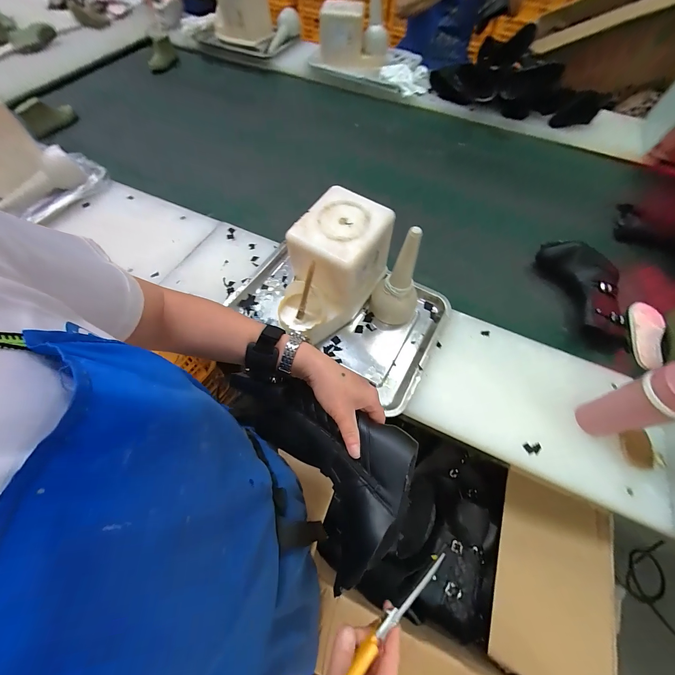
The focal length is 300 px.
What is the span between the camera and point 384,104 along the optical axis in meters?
1.04

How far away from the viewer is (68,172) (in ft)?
2.34

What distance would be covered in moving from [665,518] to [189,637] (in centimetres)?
63.3

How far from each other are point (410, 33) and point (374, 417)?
1647mm

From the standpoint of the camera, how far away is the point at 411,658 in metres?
0.46

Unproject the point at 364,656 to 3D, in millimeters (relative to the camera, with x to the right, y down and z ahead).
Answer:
(22, 261, 247)

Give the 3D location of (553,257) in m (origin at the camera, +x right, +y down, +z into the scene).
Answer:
(0.501, -0.184, 0.701)

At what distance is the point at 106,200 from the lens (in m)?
0.73

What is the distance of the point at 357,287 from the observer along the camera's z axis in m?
0.52

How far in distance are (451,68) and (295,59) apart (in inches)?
19.88

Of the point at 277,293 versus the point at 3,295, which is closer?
the point at 3,295

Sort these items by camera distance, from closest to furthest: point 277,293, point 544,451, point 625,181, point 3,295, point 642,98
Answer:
1. point 3,295
2. point 544,451
3. point 277,293
4. point 625,181
5. point 642,98

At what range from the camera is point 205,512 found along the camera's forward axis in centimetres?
19.5

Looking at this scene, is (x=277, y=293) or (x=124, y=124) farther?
(x=124, y=124)

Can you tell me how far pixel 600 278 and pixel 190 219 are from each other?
0.93 m

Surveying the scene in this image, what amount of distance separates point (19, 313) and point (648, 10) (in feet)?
5.88

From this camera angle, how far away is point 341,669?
242 millimetres

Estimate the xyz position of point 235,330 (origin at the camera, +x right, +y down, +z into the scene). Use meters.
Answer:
(-0.114, -0.007, 0.337)

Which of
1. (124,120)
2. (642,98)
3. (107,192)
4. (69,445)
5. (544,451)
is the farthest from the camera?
(642,98)

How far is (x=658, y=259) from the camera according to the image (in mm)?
765

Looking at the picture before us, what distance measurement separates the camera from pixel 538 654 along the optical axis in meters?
0.50

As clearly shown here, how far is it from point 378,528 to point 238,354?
23.0cm
